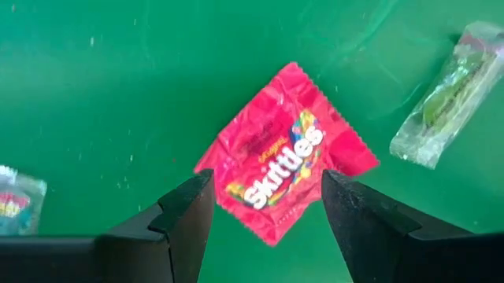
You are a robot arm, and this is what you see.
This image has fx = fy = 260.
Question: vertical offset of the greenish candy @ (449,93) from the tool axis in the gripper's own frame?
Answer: 1.2 inches up

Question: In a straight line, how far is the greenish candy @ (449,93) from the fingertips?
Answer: around 4.2 inches

